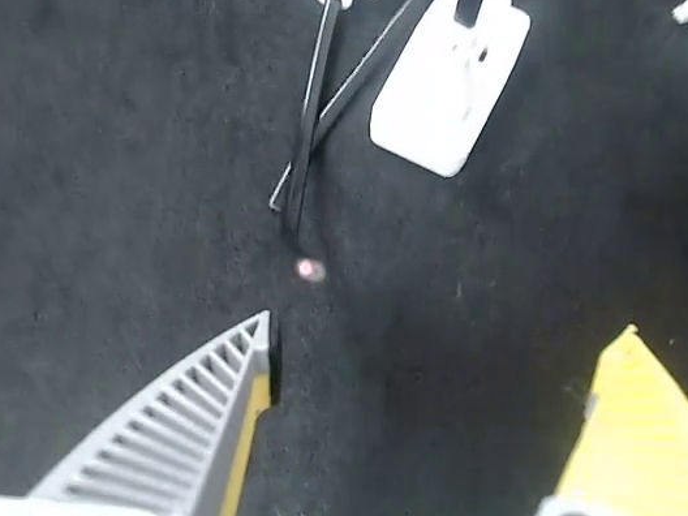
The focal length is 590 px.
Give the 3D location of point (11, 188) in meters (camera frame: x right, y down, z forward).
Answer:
(-0.105, -0.022, 0.180)

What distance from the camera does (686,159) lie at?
17.8 cm

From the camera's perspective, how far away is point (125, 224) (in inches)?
6.99

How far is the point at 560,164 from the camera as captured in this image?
179 mm

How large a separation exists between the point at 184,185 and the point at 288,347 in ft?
0.193

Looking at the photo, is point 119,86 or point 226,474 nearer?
point 226,474

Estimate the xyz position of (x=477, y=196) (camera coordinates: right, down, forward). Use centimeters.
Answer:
(3.9, -1.8, 17.7)

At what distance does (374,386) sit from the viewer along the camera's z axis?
0.553 feet

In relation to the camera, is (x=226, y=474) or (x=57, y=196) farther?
(x=57, y=196)

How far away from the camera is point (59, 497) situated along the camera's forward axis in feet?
0.255

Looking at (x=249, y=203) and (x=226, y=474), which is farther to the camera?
(x=249, y=203)

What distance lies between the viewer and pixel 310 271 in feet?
0.572

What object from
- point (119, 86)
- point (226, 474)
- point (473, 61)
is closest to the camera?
point (226, 474)

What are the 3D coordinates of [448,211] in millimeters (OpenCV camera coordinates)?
(31, -14, 177)

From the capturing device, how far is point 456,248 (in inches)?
6.88

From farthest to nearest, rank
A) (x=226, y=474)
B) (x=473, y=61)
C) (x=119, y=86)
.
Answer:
(x=119, y=86), (x=473, y=61), (x=226, y=474)

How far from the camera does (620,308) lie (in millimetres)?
171

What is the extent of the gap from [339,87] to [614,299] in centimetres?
10.0

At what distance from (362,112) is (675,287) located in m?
0.102

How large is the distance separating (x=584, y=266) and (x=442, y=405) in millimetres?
56

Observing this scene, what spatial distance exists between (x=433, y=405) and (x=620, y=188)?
0.083m

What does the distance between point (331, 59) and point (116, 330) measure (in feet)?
0.347

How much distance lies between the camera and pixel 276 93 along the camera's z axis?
184 mm
